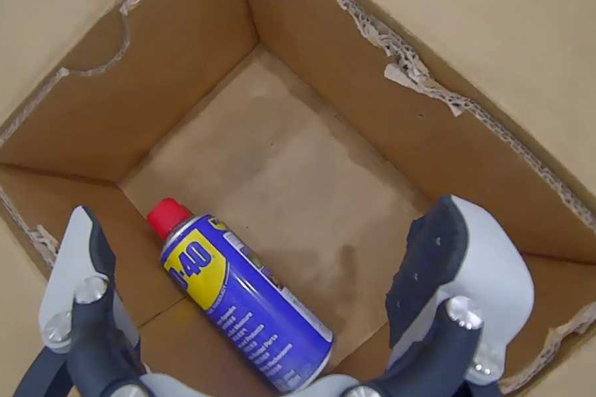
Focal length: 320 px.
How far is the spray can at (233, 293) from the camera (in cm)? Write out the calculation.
True span ≈ 6.2 cm
Edges: (208, 318), (263, 264)
Span in the image = sqrt((263 - 208)^2 + (318 - 264)^2) = 77 px
Depth = focal length * true span / span in the image = 320 * 6.2 / 77 = 25.8 cm
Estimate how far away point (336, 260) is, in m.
0.296
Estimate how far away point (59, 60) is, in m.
0.189
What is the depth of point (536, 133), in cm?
14.1
